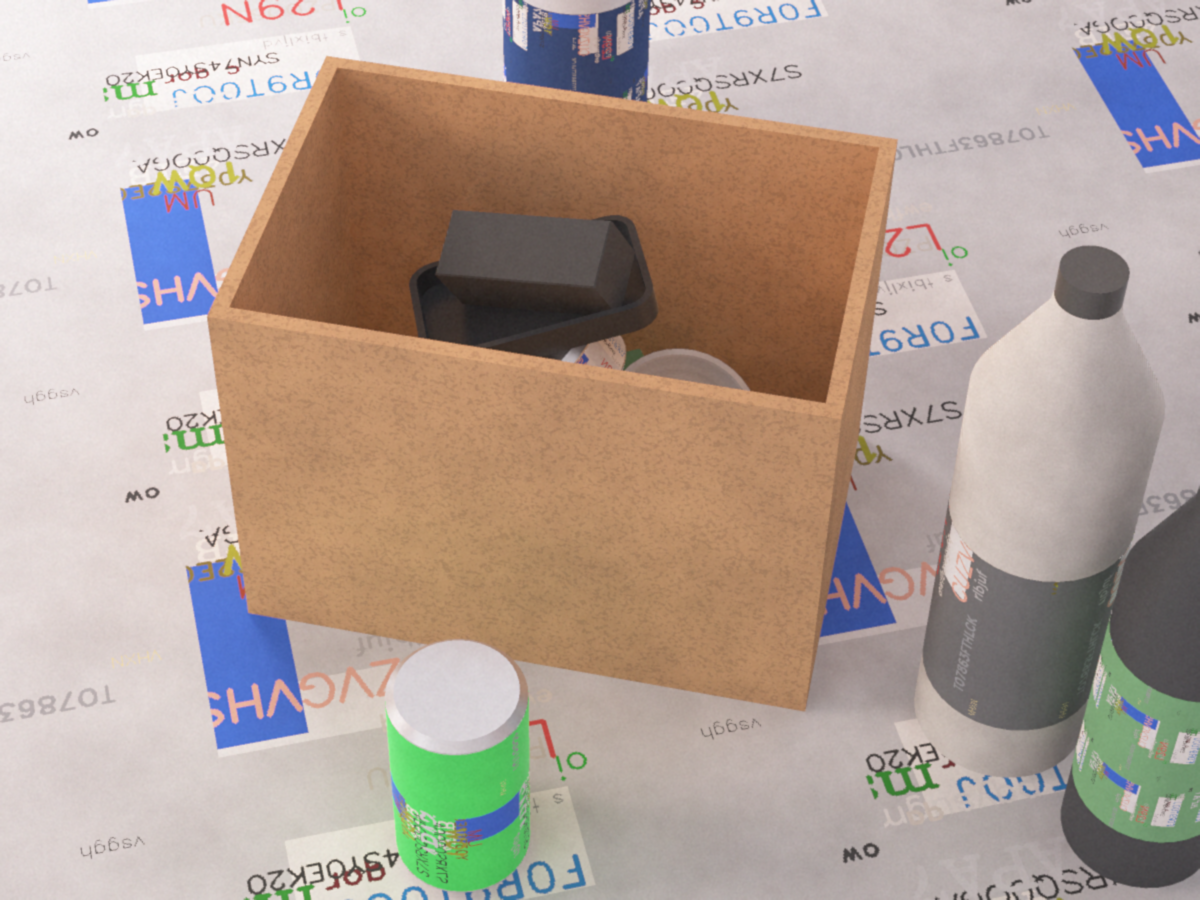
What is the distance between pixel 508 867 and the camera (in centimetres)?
121.6

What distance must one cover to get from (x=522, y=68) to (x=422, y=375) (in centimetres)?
36.8

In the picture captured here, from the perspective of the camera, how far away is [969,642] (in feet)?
3.966

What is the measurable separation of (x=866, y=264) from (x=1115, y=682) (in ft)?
0.758

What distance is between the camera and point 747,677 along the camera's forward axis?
4.220 ft

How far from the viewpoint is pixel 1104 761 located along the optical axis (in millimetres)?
1179

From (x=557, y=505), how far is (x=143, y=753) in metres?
0.252

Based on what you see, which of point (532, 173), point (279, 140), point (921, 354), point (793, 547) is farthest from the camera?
point (279, 140)

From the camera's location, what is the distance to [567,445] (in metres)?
1.187

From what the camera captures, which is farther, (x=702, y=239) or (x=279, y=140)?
(x=279, y=140)

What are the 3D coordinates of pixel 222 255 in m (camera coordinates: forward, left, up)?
(1.525, 0.229, 0.118)

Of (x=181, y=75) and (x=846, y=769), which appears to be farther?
(x=181, y=75)

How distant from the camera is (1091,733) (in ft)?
3.886

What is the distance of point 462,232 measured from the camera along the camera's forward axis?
1.268m

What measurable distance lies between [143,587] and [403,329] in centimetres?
21.3

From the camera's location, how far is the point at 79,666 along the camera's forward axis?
4.298ft

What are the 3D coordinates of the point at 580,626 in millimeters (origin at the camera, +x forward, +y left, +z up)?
(1285, 10, -90)

